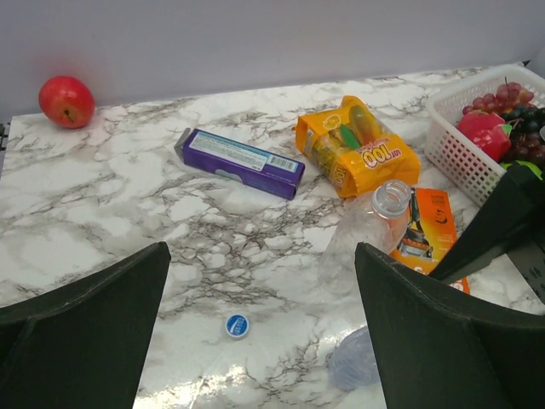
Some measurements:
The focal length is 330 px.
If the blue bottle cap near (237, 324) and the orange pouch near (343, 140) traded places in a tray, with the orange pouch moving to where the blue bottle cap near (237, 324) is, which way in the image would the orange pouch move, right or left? left
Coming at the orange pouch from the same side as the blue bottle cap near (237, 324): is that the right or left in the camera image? left
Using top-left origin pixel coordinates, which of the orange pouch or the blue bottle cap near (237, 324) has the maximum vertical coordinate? the blue bottle cap
